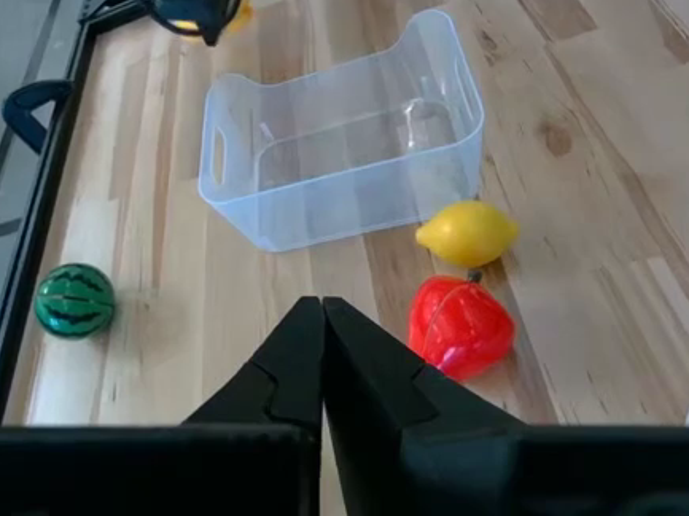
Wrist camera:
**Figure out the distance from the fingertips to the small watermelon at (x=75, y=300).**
34.0 cm

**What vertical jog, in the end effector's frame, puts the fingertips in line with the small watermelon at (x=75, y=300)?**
13.0 cm down

